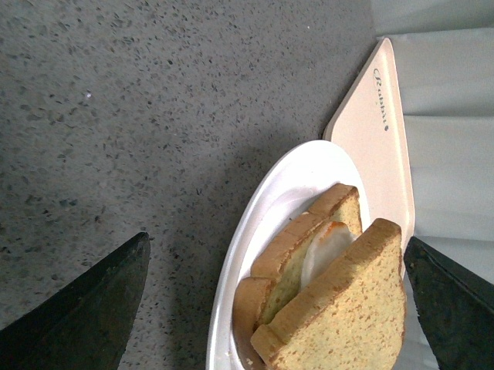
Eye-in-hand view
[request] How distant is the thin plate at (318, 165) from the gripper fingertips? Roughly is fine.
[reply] 0.13 m
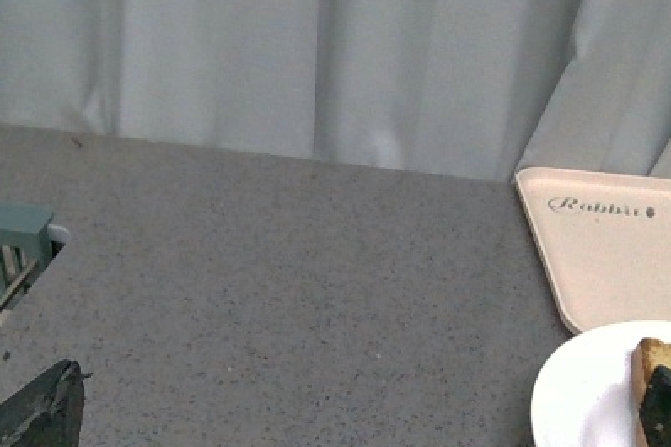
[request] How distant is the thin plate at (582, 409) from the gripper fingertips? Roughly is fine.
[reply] 0.33 m
